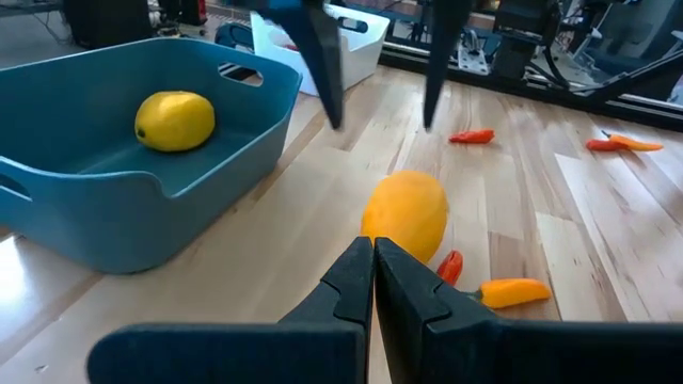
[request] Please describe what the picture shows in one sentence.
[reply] A dark robotic gripper is positioned above a wooden tabletop on which there are a teal bin holding a yellow fruit, a white bin, a yellow-orange fruit and several small red and orange peppers.
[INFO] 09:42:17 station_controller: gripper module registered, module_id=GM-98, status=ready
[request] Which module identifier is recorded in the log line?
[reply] GM-98
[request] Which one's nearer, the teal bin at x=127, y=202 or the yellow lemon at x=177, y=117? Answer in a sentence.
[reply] Weighing the teal bin at x=127, y=202 against the yellow lemon at x=177, y=117 for camera distance, the nearer is the teal bin.
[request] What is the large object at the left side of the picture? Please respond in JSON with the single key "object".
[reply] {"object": "teal bin"}
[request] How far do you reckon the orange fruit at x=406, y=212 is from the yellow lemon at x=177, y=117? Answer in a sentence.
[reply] The segment joining the orange fruit at x=406, y=212 and the yellow lemon at x=177, y=117 has a length of 20.0 cm.
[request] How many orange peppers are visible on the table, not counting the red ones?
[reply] Two orange peppers
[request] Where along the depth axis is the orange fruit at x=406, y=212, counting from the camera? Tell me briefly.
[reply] The orange fruit at x=406, y=212 sits 20.4 cm from the camera.
